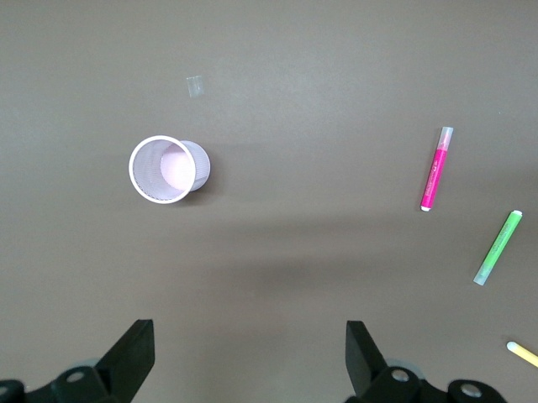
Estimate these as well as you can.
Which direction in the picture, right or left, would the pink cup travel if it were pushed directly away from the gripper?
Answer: Left.
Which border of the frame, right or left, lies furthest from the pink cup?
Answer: Right.
